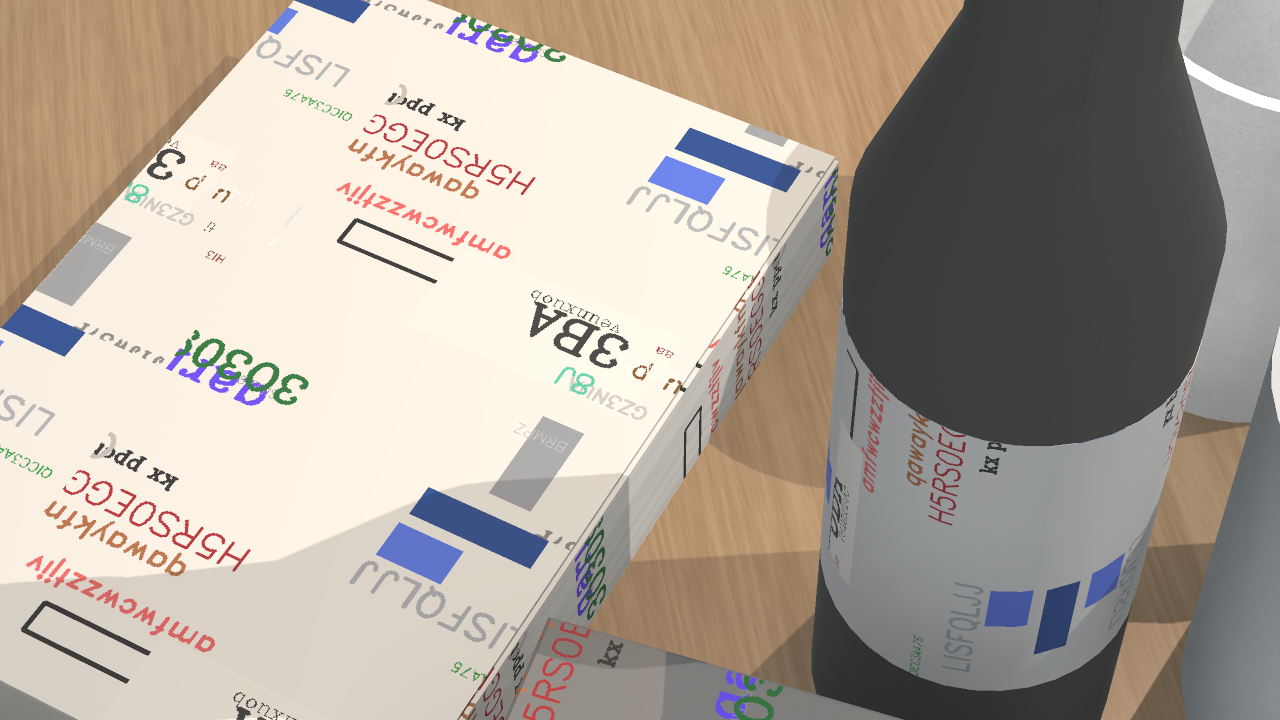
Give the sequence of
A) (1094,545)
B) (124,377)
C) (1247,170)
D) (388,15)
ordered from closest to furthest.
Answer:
(1094,545) → (1247,170) → (124,377) → (388,15)

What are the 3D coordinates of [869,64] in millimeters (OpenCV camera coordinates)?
(56, -72, 623)

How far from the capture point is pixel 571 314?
1.751 feet

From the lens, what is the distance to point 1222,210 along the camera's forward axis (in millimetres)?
403

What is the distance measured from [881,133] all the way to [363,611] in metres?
0.15

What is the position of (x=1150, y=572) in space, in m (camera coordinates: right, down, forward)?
(0.106, 0.044, 0.531)

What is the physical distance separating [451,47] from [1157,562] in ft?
0.64

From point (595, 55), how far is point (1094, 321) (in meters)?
0.26

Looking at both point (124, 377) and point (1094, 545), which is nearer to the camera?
point (1094, 545)

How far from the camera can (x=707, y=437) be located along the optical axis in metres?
0.55

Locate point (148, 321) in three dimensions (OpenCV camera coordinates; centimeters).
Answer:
(-10.3, -0.8, 53.3)

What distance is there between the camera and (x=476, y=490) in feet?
1.66

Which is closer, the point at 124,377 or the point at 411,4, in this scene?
the point at 124,377

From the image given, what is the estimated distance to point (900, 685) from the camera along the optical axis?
1.557 feet

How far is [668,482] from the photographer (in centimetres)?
53.7

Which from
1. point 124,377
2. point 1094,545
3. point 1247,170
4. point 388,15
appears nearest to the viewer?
point 1094,545

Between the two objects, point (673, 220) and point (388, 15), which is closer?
point (673, 220)

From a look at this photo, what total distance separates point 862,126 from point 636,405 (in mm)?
124

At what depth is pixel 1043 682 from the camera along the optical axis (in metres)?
0.47

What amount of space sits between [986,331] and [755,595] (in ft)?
0.49

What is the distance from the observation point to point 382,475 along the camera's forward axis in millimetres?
508

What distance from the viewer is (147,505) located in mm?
504

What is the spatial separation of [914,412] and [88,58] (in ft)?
0.95
